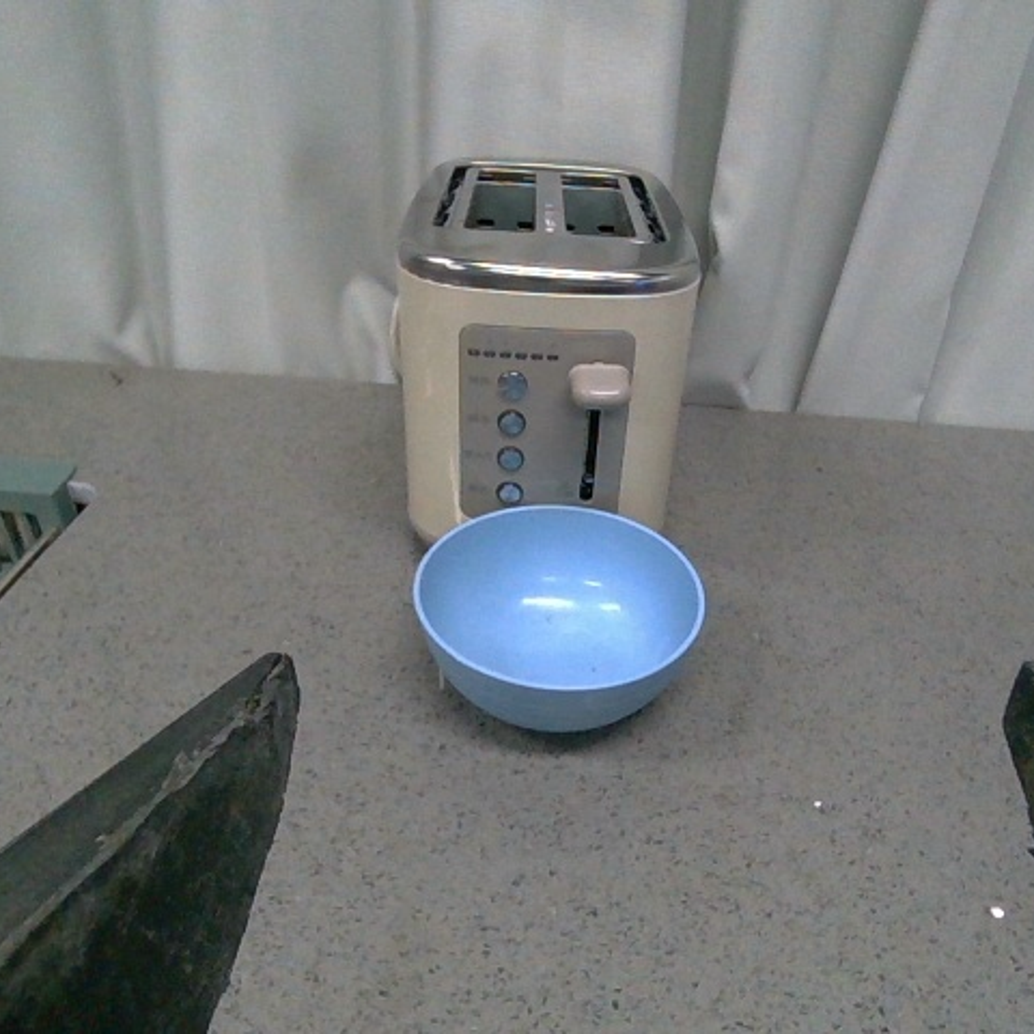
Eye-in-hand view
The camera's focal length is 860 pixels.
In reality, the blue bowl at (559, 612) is 13 centimeters wide.
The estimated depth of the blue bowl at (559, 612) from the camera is 46 centimeters.
